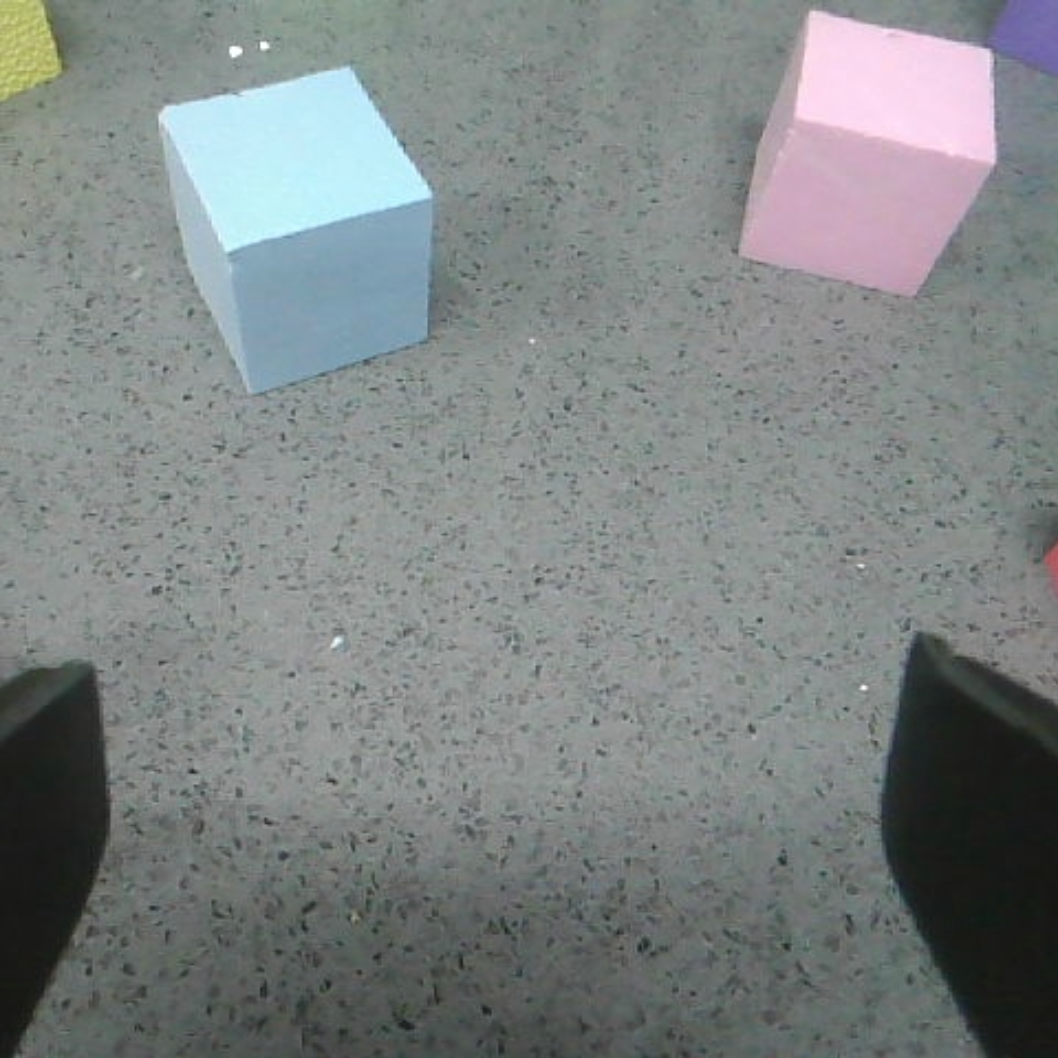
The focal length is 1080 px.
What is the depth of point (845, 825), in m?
0.270
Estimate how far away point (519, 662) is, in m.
0.287
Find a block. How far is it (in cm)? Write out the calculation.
Location: (305, 210)
Edge pixels: (277, 85), (339, 366)
Apparent size = √((339 − 277)² + (366 − 85)²) = 288 px
True size ≈ 8.3 cm
Depth = focal length × true size ÷ apparent size = 1080 × 8.3 ÷ 288 = 31.1 cm
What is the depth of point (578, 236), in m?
0.379
